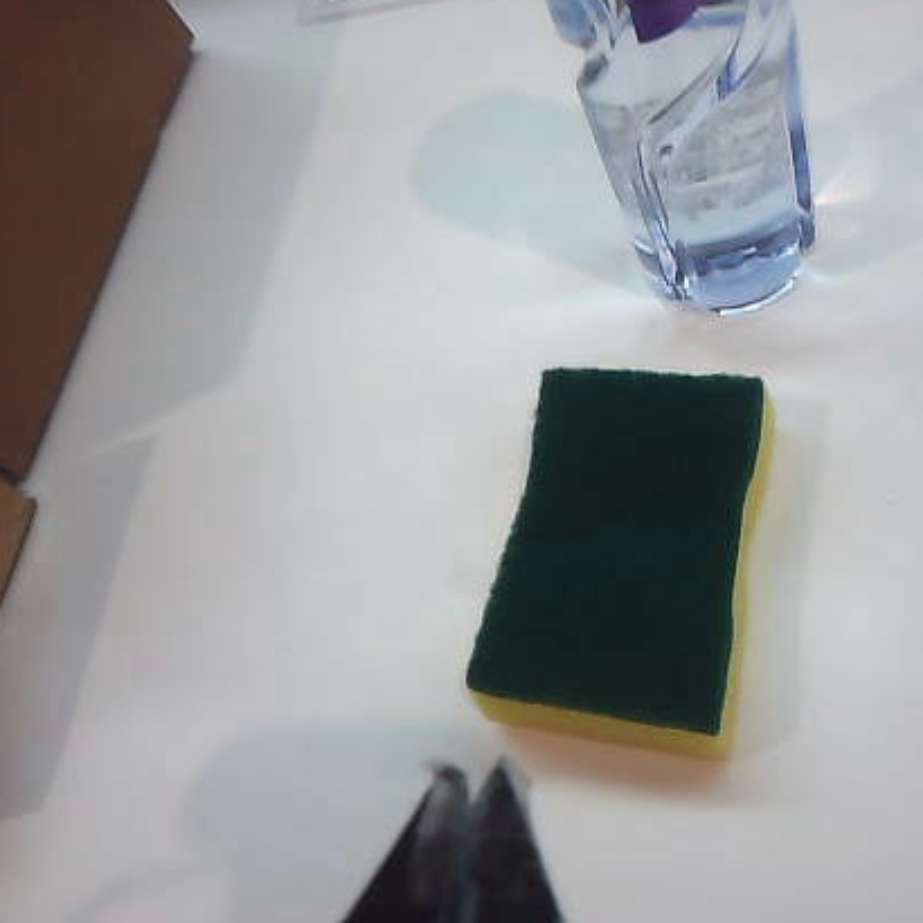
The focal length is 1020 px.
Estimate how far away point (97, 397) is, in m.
0.405
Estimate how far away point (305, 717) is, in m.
0.313
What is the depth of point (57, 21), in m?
0.417
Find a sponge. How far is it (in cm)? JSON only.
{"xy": [611, 629], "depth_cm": 27.2}
